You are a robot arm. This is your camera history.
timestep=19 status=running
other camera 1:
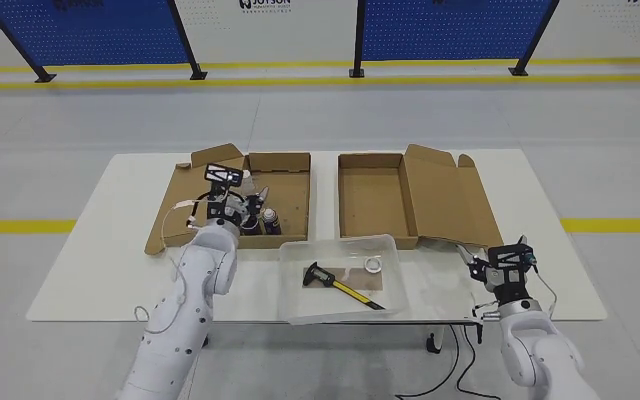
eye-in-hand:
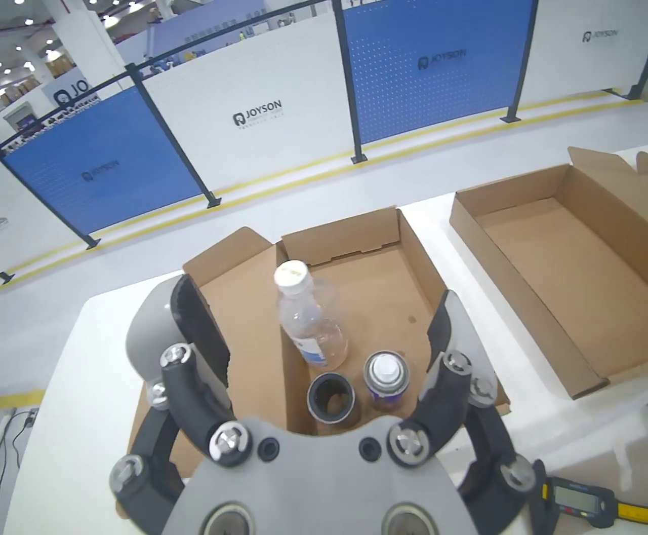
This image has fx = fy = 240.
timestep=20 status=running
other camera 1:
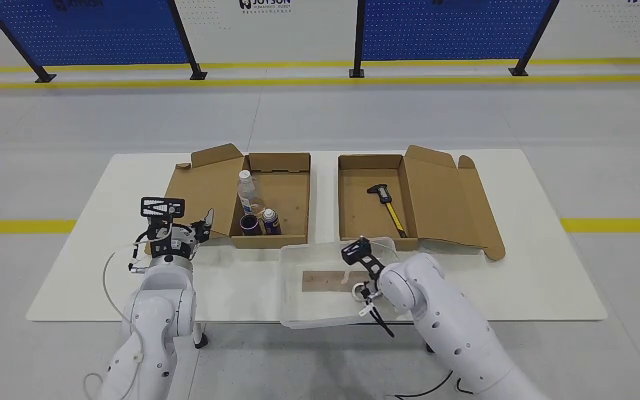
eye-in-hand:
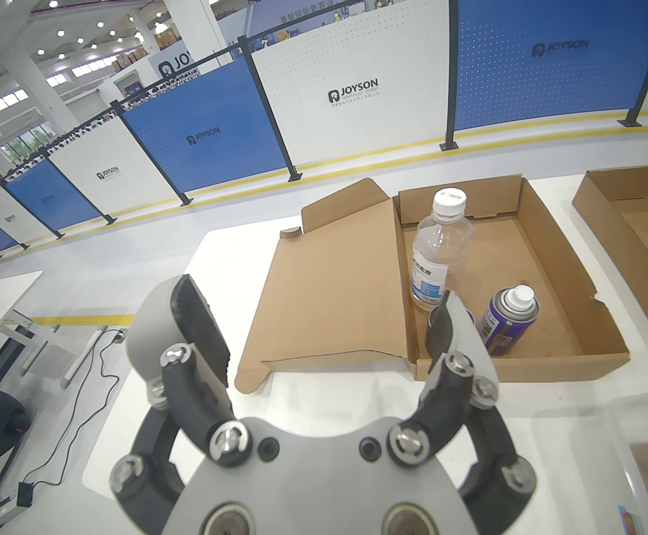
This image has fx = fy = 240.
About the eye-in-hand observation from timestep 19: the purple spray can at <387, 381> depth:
0.22 metres
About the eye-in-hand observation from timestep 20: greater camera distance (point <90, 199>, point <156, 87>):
point <90, 199>
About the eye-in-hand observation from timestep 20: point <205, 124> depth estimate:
2.23 metres
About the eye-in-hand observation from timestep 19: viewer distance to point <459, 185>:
1.71 metres
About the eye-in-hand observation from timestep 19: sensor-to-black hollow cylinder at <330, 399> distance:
0.30 metres
